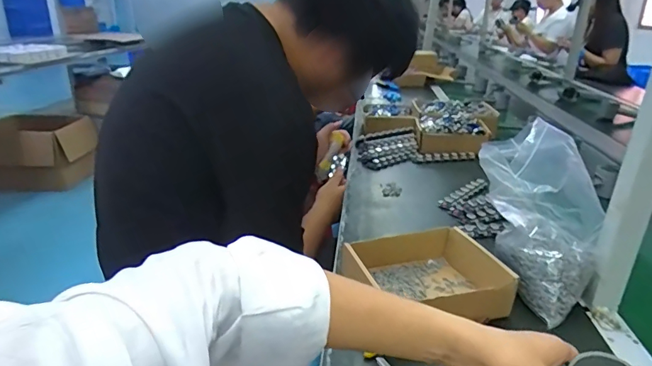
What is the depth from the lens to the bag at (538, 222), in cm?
55.1
